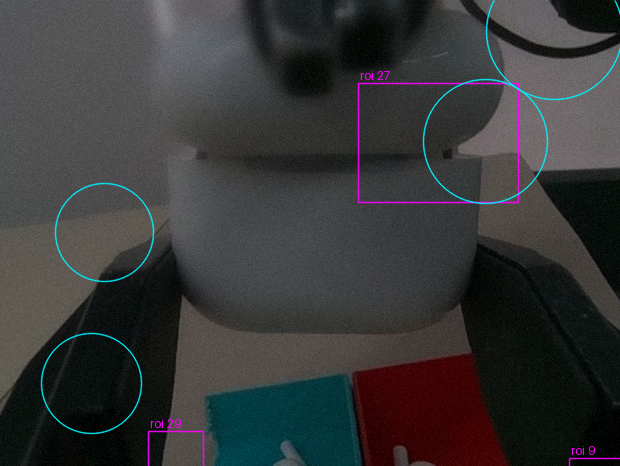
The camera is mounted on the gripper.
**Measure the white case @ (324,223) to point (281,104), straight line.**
0.020 m

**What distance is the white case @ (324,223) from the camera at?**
0.084 m

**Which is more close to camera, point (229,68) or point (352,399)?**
point (229,68)

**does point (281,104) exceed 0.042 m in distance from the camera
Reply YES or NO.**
YES

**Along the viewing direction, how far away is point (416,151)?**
0.081 m

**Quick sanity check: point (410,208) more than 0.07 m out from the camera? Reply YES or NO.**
YES

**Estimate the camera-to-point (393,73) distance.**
0.073 m

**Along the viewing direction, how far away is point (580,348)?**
0.066 m

